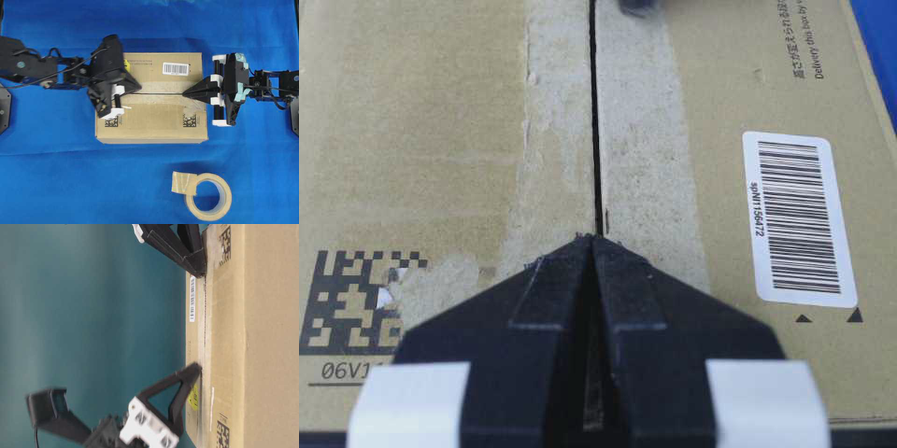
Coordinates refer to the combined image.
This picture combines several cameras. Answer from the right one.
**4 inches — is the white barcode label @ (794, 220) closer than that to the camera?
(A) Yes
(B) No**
B

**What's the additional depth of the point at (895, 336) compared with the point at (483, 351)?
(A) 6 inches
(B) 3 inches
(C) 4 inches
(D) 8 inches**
B

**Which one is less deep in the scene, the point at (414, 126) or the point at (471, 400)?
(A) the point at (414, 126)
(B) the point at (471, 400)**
B

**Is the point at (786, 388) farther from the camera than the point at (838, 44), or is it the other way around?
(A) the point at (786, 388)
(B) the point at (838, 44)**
B

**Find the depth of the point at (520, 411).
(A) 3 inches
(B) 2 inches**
A

